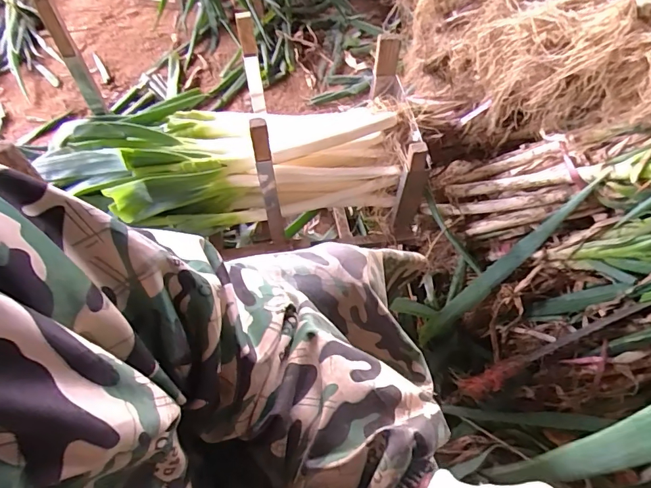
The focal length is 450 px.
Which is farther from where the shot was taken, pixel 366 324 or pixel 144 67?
pixel 144 67

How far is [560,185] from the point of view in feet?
2.439

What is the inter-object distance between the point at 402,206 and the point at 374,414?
1.699 ft

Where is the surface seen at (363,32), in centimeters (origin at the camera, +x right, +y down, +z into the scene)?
(11.9, -65.5, 138.8)

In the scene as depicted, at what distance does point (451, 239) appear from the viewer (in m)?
0.847

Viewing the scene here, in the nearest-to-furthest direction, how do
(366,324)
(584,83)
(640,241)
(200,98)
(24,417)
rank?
(24,417)
(366,324)
(584,83)
(640,241)
(200,98)

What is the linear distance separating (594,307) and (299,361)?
0.643 metres

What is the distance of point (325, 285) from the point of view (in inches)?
19.07

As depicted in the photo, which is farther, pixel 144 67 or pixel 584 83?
pixel 144 67

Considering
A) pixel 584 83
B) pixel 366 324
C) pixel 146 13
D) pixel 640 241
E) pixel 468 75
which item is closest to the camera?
pixel 366 324

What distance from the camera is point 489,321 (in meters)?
0.846

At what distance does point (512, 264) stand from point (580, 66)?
0.355m

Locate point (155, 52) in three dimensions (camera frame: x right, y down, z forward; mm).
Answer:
(-534, -602, 1406)

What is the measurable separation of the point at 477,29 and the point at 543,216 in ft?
1.149

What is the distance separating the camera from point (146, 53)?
4.574 ft

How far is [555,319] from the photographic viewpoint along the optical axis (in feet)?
2.629

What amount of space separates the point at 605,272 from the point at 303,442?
680 millimetres

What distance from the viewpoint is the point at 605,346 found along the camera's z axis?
2.437ft

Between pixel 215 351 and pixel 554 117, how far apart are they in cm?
67.7

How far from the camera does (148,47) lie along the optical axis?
1413 millimetres

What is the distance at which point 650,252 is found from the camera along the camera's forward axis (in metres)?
0.721

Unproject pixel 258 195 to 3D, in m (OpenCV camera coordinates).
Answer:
(-0.126, -0.091, 0.848)
